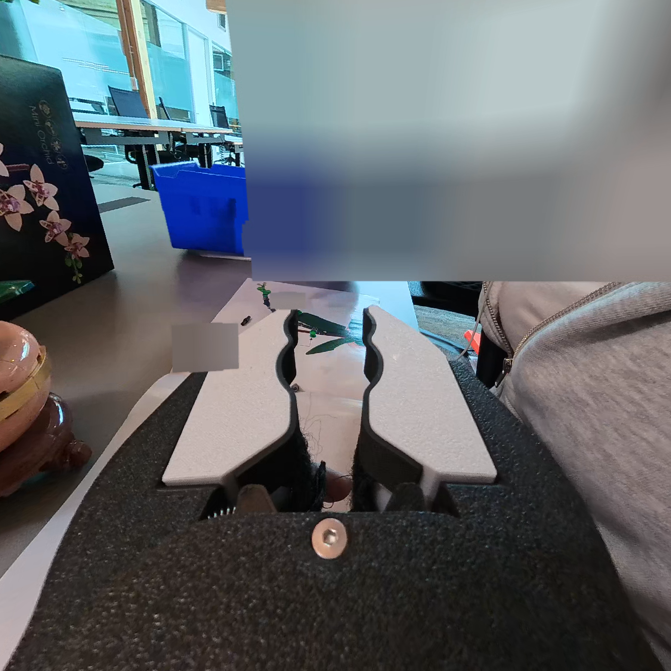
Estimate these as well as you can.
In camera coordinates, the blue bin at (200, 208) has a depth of 15.3 inches.
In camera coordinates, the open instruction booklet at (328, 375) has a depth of 10.0 inches.
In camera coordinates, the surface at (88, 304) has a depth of 11.6 inches.
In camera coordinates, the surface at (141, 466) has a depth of 2.6 inches.
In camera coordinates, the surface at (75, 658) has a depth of 1.5 inches.
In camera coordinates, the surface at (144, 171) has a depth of 108.4 inches.
